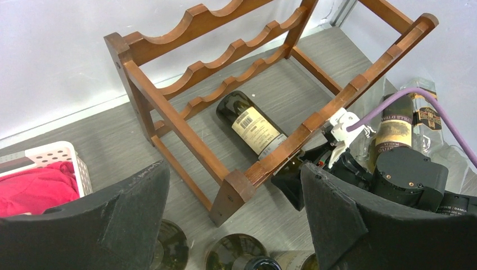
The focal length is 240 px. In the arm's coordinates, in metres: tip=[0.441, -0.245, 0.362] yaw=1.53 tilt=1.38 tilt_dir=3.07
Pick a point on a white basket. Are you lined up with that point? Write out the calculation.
White basket: pixel (52, 153)
Spot straight below the gripper: (207, 234)
Error right in the image ≈ -0.259 m
Error up in the image ≈ 0.107 m
Image right, in the arm's axes = (cos(yaw), sin(yaw)) = (cos(1.53), sin(1.53)) = (0.041, 0.999)
Image up, in the arm's axes = (-sin(yaw), cos(yaw)) = (-0.999, 0.041)
Move = error right × image right + error up × image up = -0.259 × (0.041, 0.999) + 0.107 × (-0.999, 0.041) = (-0.118, -0.254) m
Goal = tip + move = (0.441, -0.245) + (-0.118, -0.254) = (0.323, -0.499) m
Length of the move = √((-0.118)² + (-0.254)²) = 0.280 m
Lined up (within 0.02 m)? 0.280 ≥ 0.02, so no
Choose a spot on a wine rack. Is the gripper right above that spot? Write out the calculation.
Wine rack: pixel (134, 48)
Spot straight below the gripper: (207, 234)
Error right in the image ≈ -0.107 m
Error up in the image ≈ 0.169 m
Image right, in the arm's axes = (cos(yaw), sin(yaw)) = (cos(1.53), sin(1.53)) = (0.041, 0.999)
Image up, in the arm's axes = (-sin(yaw), cos(yaw)) = (-0.999, 0.041)
Move = error right × image right + error up × image up = -0.107 × (0.041, 0.999) + 0.169 × (-0.999, 0.041) = (-0.173, -0.100) m
Goal = tip + move = (0.441, -0.245) + (-0.173, -0.100) = (0.268, -0.345) m
Length of the move = √((-0.173)² + (-0.100)²) = 0.200 m
Lined up (within 0.02 m)? 0.200 ≥ 0.02, so no
